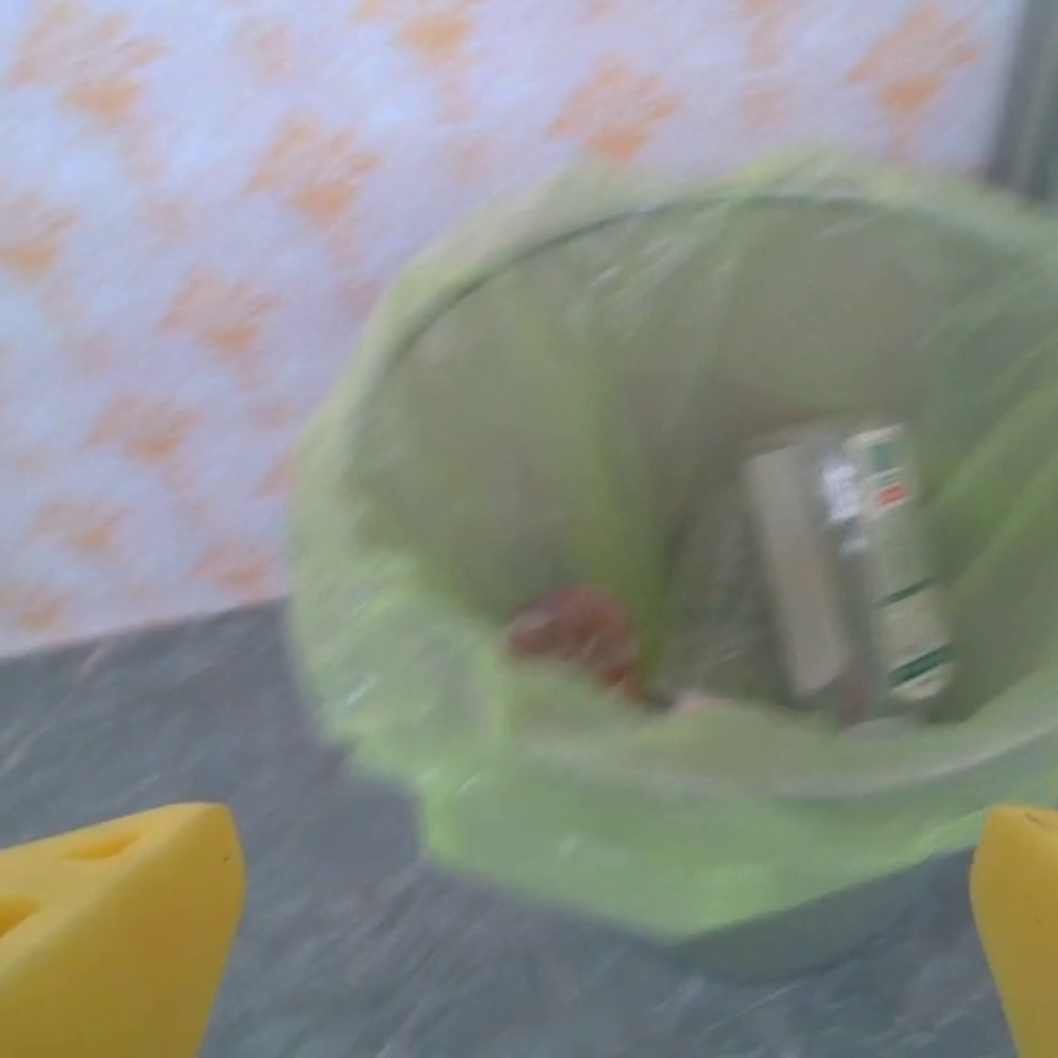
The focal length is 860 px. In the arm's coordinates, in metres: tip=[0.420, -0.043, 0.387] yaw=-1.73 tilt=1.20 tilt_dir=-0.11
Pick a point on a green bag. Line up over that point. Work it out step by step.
Green bag: at (574, 364)
Going straight down, the gripper lands at: (661, 1033)
Gap right in the picture ≈ -0.029 m
Gap up in the picture ≈ 0.266 m
Picture right, in the arm's axes = (cos(yaw), sin(yaw)) = (cos(-1.73), sin(-1.73)) = (-0.159, -0.987)
Picture up, in the arm's axes = (-sin(yaw), cos(yaw)) = (0.987, -0.159)
Move = gap right × picture right + gap up × picture up = -0.029 × (-0.159, -0.987) + 0.266 × (0.987, -0.159) = (0.267, -0.014) m
Goal = tip + move = (0.420, -0.043) + (0.267, -0.014) = (0.687, -0.057) m
Length of the move = √(0.267² + (-0.014)²) = 0.267 m
Already lined up (within 0.02 m)? 0.267 ≥ 0.02, so no
